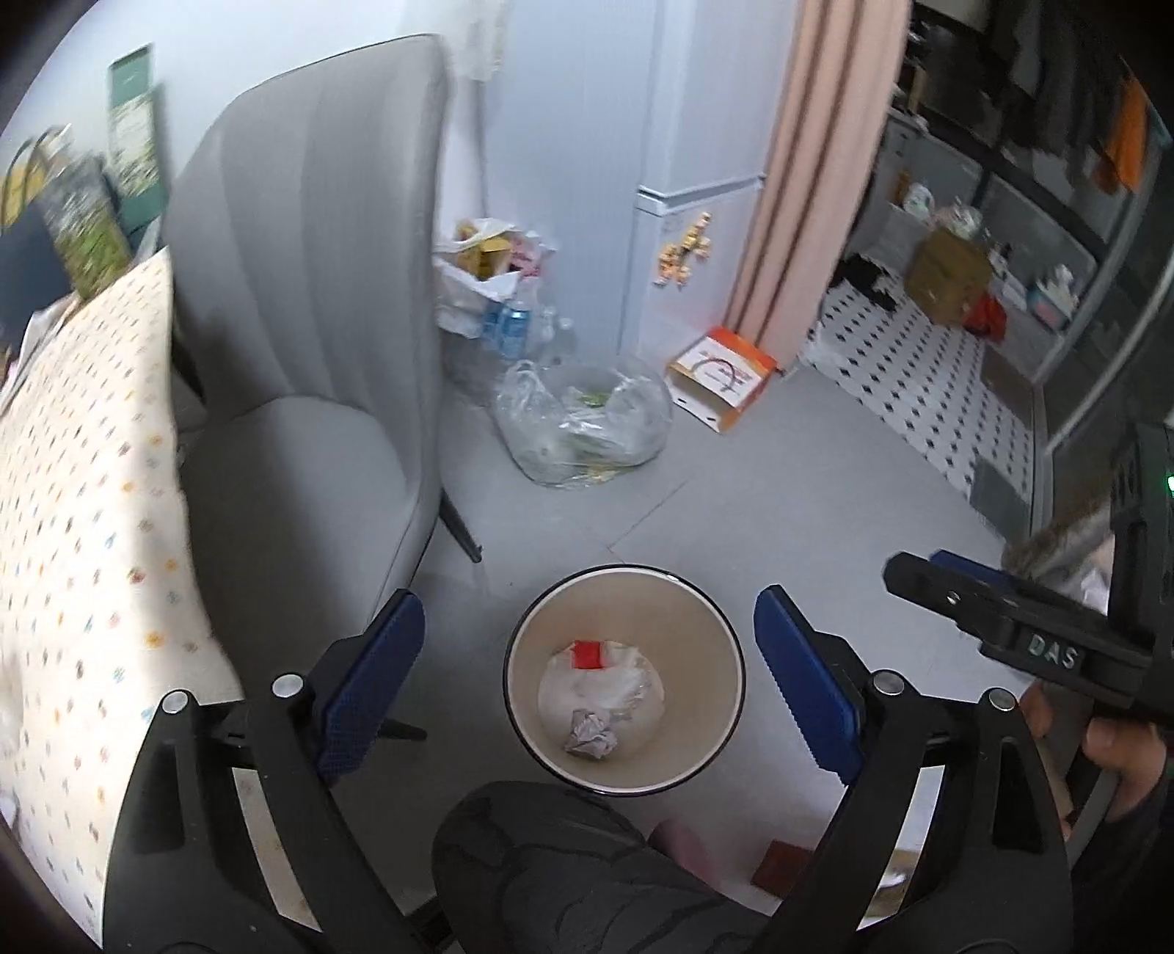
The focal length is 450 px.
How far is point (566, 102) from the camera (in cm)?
64.4
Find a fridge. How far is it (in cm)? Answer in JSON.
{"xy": [629, 117], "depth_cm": 59.8}
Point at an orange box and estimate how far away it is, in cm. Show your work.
Position in the image: (723, 372)
Edges: (683, 353), (753, 401)
Size in the image = sqrt((753 - 683)**2 + (401 - 353)**2) = 85 px
True size ~ 22.1 cm
Depth = focal length * true size / size in the image = 450 * 22.1 / 85 = 117.0 cm
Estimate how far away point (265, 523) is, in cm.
44.6
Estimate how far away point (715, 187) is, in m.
0.767
